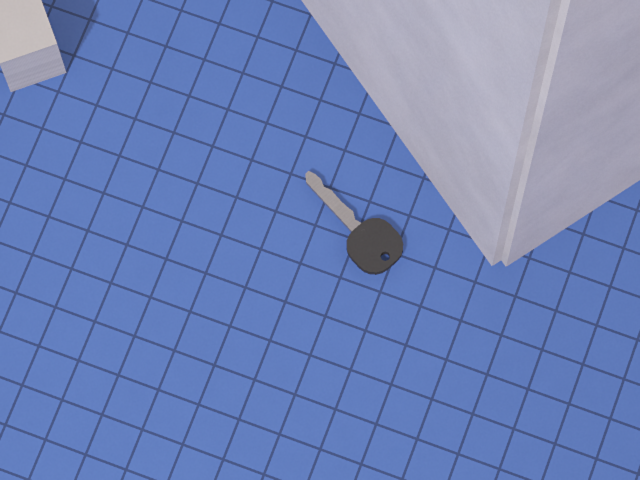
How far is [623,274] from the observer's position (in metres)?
0.95

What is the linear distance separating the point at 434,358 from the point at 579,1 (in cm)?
28.2

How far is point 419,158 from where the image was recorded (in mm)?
959

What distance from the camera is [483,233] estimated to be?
0.93 m

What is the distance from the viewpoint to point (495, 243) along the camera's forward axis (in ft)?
3.03

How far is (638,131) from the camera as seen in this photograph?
34.79 inches

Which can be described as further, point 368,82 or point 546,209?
point 368,82

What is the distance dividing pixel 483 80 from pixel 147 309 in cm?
21.5

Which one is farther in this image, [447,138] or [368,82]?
[368,82]

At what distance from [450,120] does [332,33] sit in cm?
11.5

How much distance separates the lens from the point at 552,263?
952 mm

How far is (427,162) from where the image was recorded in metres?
0.95

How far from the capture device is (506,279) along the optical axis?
0.95 meters

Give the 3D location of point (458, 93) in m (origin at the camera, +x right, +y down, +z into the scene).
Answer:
(0.051, -0.054, 0.841)

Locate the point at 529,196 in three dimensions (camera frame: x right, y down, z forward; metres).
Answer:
(0.080, -0.017, 0.868)

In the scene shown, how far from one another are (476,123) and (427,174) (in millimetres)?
122

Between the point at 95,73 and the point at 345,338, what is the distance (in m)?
0.16

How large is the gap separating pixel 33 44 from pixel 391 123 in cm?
15.5

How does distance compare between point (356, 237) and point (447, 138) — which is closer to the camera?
point (447, 138)

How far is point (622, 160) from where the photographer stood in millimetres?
911

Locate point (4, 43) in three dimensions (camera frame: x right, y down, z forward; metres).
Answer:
(-0.132, -0.082, 0.948)
